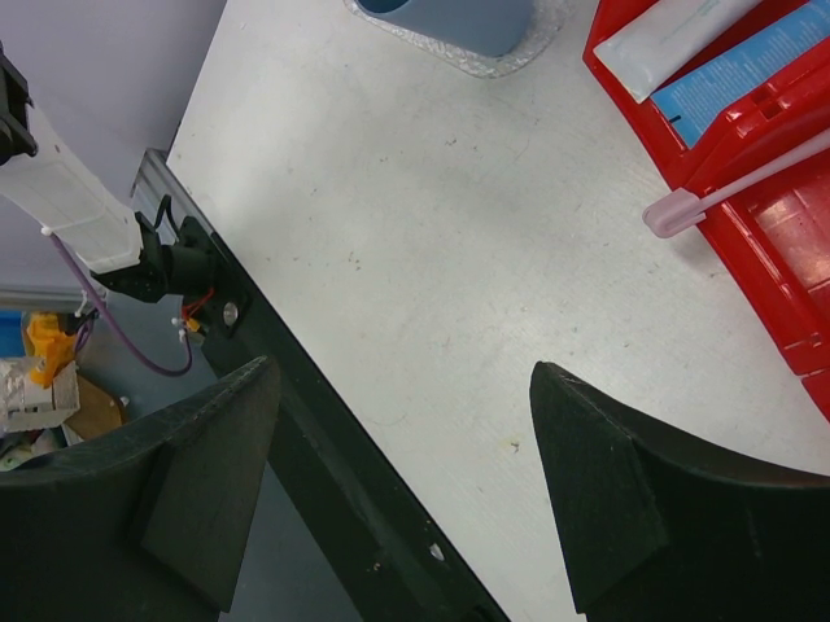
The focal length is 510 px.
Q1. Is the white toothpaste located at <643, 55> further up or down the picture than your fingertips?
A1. In the picture, the white toothpaste located at <643, 55> appears further up.

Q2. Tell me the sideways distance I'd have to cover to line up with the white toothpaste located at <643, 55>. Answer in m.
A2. About 0.143 m right, I think.

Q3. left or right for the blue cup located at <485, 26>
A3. Right, I think.

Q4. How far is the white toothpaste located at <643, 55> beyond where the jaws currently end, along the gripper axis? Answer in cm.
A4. Approximately 23.3 cm.

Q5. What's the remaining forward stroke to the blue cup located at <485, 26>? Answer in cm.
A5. Looks like 31.8 cm.

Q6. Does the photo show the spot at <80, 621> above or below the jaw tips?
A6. The spot at <80, 621> appears below the jaw tips in the photo.

